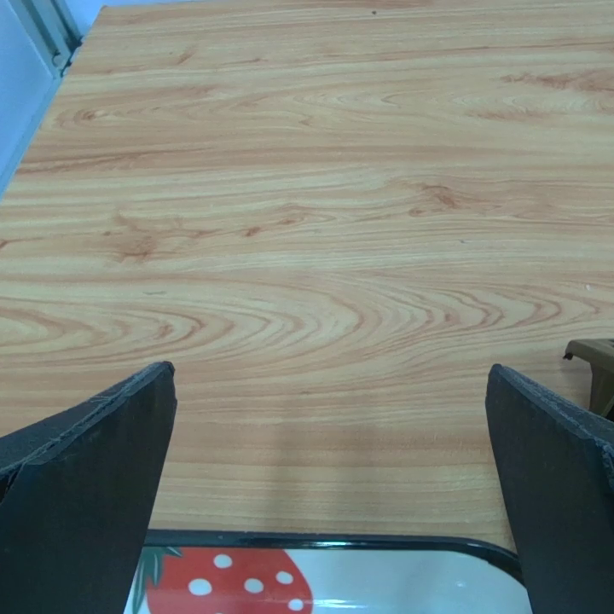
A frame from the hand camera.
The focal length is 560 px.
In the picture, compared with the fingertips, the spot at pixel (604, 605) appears lower.
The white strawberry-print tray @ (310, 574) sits 11.0 centimetres from the gripper's fingertips.
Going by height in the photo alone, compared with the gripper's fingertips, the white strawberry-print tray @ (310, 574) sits lower.
